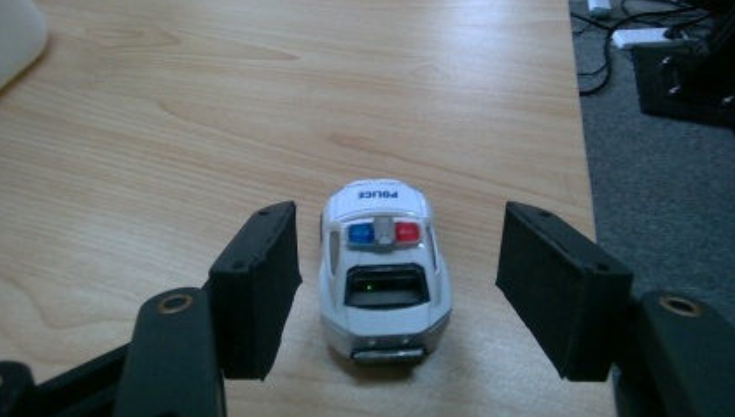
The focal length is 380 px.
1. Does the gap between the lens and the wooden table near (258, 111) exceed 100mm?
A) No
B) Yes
B) Yes
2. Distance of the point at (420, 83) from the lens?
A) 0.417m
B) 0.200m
B) 0.200m
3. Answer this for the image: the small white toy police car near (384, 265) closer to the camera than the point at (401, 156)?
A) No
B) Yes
B) Yes
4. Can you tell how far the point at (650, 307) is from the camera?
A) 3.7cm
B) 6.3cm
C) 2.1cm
B) 6.3cm
